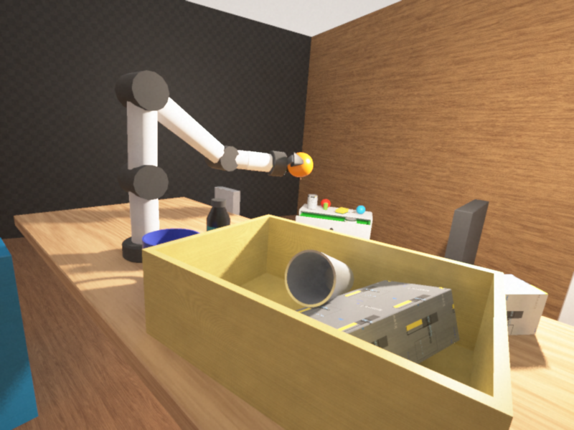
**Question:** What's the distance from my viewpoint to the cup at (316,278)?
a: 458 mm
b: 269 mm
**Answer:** a

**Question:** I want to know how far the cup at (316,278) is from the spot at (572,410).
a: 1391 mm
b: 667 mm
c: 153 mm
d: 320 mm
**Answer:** d

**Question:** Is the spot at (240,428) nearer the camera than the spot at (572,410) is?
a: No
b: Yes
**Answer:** b

